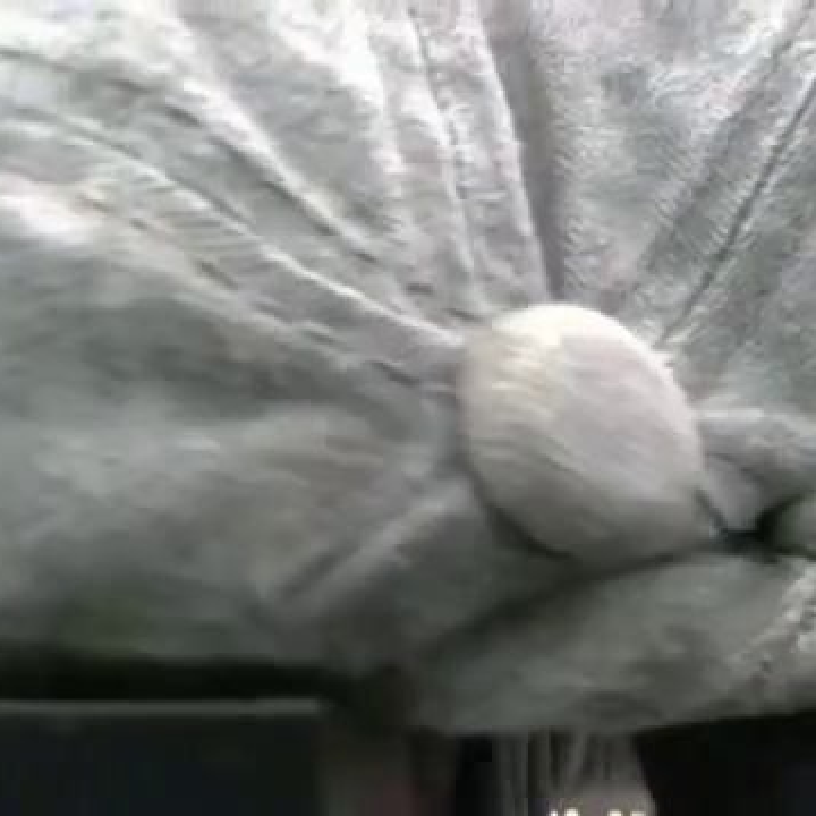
Estimate the vertical offset, in the tool frame, from the end-effector axis to the cloth seen at column 175, row 409.
[A] 3.6 centimetres down
[B] 3.6 centimetres up
Answer: B
Horizontal alignment with the cloth seen at column 175, row 409 requires moving which way, left or right?
[A] left
[B] right
Answer: A
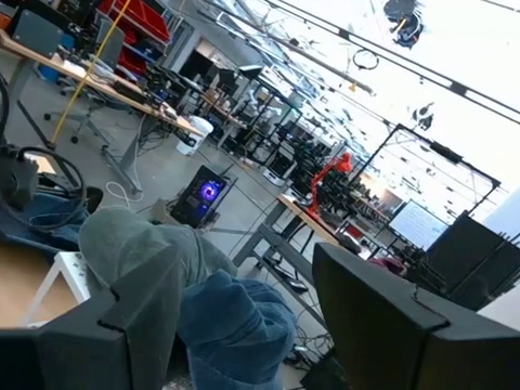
Estimate the vertical offset, in the tool frame, from the end-effector axis to the cloth seen at column 236, row 324.
[A] 17.6 centimetres up
[B] 17.6 centimetres down
Answer: B
